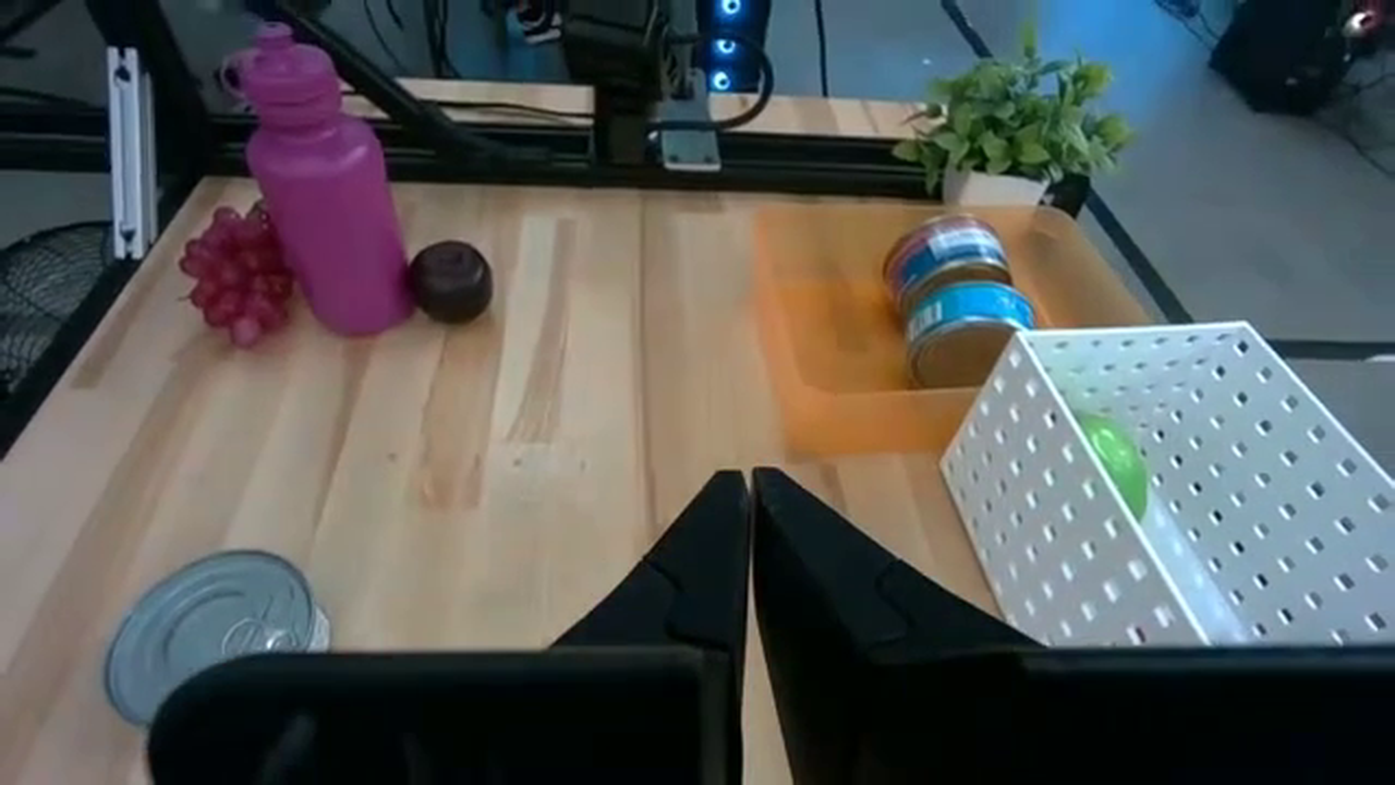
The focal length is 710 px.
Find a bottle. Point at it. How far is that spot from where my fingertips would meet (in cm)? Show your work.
Where the fingertips would meet: at (763, 507), depth ≈ 10.9 cm
Bottle: at (317, 164), depth ≈ 40.1 cm
Forward = object depth − fingertip depth = 40.1 − 10.9 = 29.2 cm
Right of the fingertips ≈ -22.6 cm
Down from the fingertips ≈ -14.5 cm
Total distance = √(forward² + right² + down²) = √(29.2² + (-22.6)² + (-14.5)²) = 39.7 cm
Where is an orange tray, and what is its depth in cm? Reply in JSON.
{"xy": [855, 411], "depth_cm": 41.8}
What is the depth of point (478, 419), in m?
0.453
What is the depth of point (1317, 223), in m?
2.304
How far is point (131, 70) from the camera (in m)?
0.518
